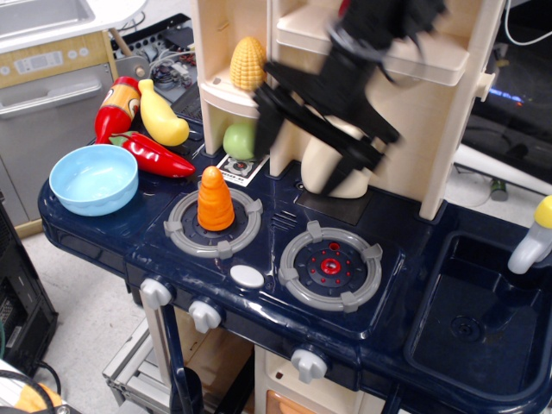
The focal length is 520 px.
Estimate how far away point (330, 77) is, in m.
0.310
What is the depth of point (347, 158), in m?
0.333
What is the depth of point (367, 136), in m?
0.333
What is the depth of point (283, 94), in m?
0.344
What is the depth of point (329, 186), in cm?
35.3
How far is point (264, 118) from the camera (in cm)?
34.5
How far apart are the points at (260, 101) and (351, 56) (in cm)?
7.4
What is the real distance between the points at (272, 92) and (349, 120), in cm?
5.5
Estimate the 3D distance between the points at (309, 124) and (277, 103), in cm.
2.5
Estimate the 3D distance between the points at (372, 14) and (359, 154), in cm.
8.6
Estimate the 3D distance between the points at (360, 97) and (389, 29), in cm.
6.1
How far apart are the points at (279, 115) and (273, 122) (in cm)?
0.8
